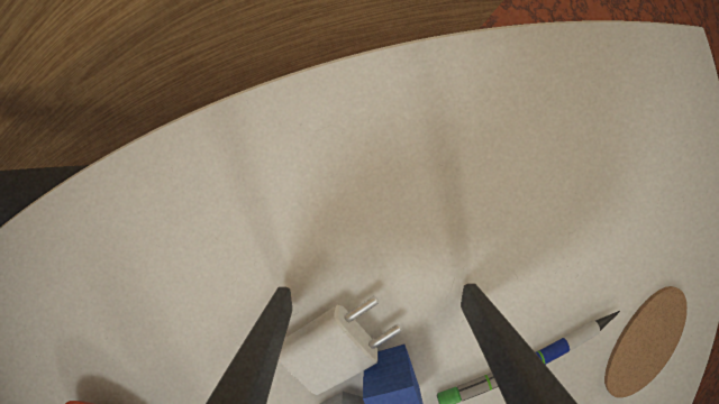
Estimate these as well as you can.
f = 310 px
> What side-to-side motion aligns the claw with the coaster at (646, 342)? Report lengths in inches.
8.1 inches right
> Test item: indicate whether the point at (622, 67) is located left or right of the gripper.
right
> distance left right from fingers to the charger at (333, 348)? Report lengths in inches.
0.8 inches left
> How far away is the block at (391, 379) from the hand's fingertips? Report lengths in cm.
3.9 centimetres
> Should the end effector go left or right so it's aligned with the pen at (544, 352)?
right
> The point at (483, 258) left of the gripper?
no
